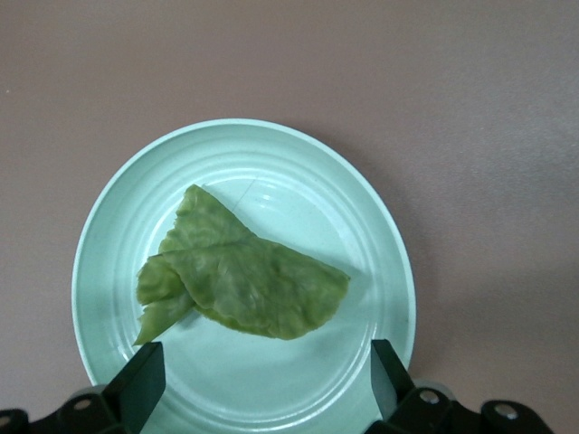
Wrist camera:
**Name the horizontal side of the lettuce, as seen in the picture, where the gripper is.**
Right.

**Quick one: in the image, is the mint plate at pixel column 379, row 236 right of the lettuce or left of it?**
Right.

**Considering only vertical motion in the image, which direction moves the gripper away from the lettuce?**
Down.

